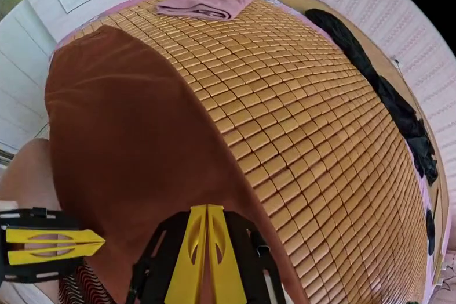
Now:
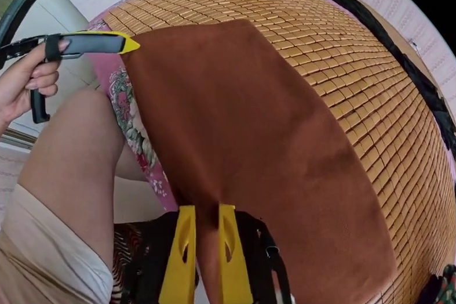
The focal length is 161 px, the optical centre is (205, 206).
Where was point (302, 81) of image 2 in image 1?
[219, 144]
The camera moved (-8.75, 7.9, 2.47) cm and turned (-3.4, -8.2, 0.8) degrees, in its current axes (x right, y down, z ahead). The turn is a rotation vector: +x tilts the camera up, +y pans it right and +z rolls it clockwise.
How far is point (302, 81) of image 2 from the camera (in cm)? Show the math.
Same point in image 1: (219, 144)
Lens distortion: too large to triangulate
Estimated depth ≈ 15.3 cm
